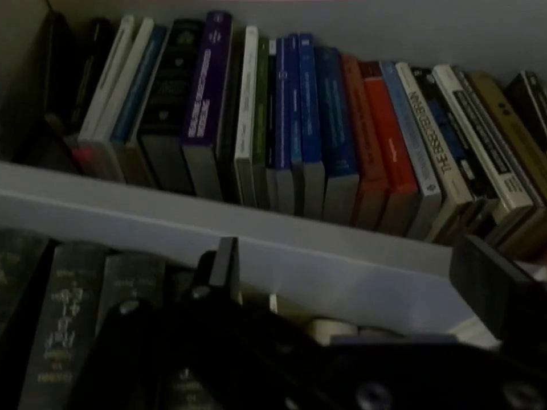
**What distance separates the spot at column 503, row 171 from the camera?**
approx. 17.8 inches

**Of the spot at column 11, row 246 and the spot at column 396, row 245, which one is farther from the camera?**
the spot at column 11, row 246

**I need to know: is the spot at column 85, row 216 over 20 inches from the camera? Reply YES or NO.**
NO

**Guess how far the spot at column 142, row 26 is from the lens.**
approx. 22.7 inches

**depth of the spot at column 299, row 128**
approx. 18.1 inches

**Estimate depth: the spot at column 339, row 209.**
approx. 19.8 inches

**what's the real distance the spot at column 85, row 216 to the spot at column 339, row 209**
approx. 12.6 inches

